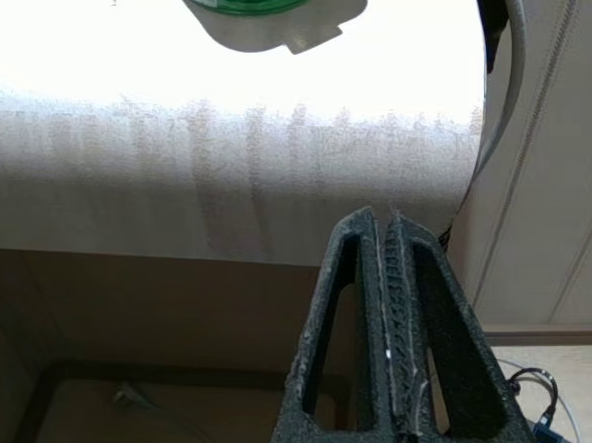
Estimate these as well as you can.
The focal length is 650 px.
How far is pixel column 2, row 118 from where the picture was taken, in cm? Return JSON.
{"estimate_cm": 16.4}
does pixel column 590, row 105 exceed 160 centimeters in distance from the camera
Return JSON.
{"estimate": false}
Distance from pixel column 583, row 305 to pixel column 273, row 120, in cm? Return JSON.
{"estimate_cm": 97.5}
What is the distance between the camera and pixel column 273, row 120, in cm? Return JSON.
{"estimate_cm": 15.8}
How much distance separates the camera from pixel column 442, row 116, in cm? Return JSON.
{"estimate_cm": 15.7}
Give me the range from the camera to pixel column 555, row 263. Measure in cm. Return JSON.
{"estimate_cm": 93.0}
